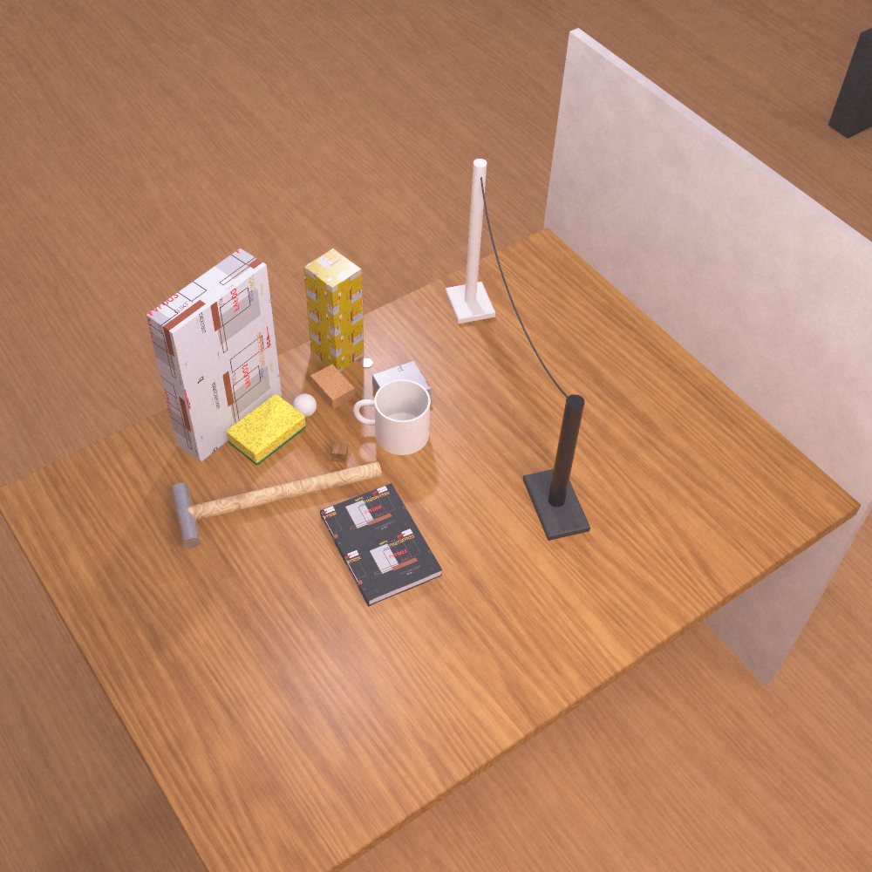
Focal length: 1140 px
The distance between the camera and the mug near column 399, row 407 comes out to 2.0 m.
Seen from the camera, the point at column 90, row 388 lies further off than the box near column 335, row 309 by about 0.9 m.
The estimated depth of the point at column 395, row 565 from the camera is 1.8 m.
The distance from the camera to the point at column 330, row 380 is 2.0 m.
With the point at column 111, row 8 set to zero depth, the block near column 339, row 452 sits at -2.0 m.
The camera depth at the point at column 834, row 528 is 1.9 m.
